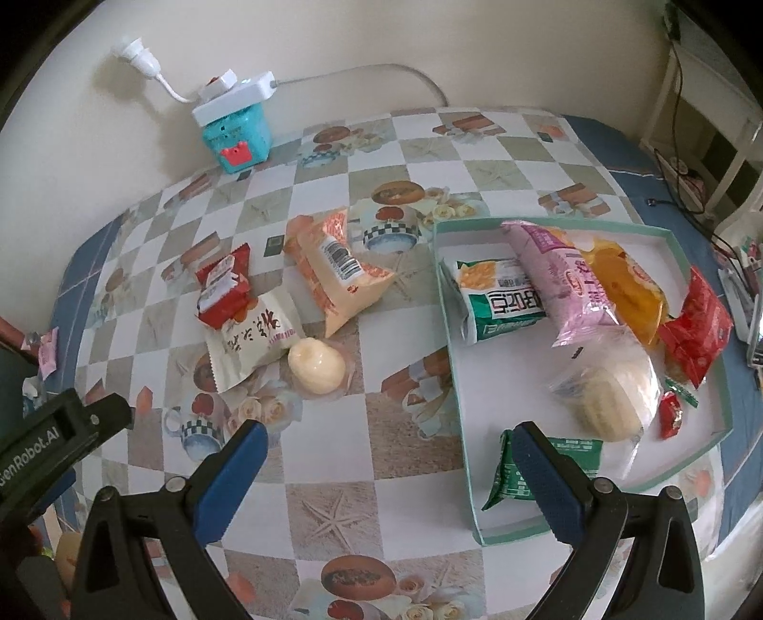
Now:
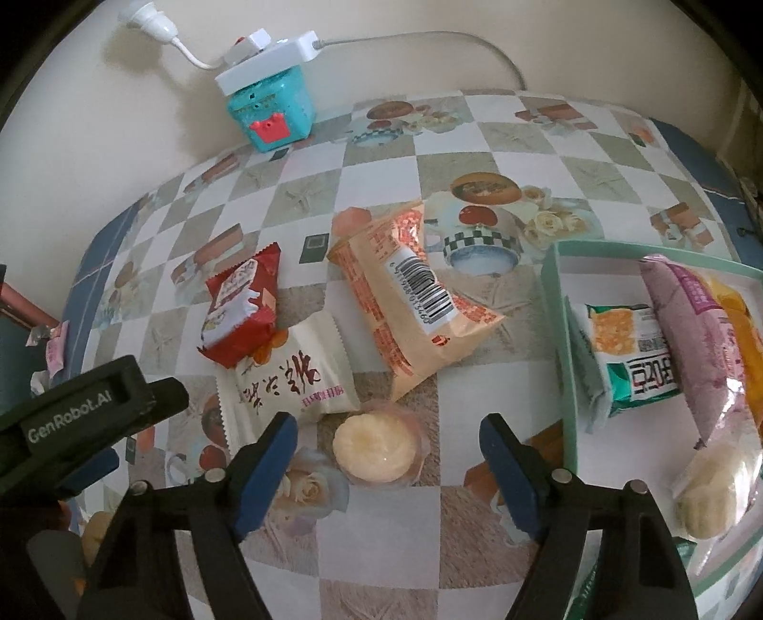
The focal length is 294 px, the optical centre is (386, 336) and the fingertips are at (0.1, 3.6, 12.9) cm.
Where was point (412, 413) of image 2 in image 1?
[341, 345]
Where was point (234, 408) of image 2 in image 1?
[221, 359]
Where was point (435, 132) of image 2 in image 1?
[365, 152]
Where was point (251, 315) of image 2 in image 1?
[234, 287]
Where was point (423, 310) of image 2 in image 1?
[341, 272]
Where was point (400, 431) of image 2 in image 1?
[330, 349]
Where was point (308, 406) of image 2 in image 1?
[272, 344]
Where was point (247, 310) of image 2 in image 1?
[231, 284]
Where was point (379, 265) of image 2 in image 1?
[315, 249]
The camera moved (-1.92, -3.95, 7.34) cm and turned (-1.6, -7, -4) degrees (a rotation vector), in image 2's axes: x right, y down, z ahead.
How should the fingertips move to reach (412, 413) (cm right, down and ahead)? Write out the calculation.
In image 1: (341, 345)
Lens distortion: small
Corrected for the turn = (341, 345) rotated by (1.6, 7, 4) degrees = (377, 335)
Parallax in y = 335 - 413 = -78 px
Pixels from centre = 335 - 336 = -1 px
Depth = (focal length * move down - pixels from centre * move ahead) / parallax = (294 * (-3.95) - (-1) * 7.34) / (-78) = (-1161.3 - (-7.34)) / (-78) = -1153.96 / (-78) = 14.8 cm
Right of the camera ≈ 1.3 cm
Down from the camera ≈ 4.0 cm
Offset = (right, down, depth) - fingertips = (1.3, 4.0, 14.8) - (0.1, 3.6, 12.9) = (1.2, 0.4, 1.9) cm
Between the fingers? no
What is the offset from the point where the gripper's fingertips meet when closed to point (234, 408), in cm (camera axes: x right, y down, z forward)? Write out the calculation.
In image 1: (221, 359)
Lens distortion: too large to triangulate
Depth by eye ≈ 15.0 cm
Right of the camera ≈ -8.8 cm
Down from the camera ≈ 4.2 cm
Offset = (right, down, depth) - fingertips = (-8.8, 4.2, 15.0) - (0.1, 3.6, 12.9) = (-8.9, 0.6, 2.1) cm
Between the fingers? no
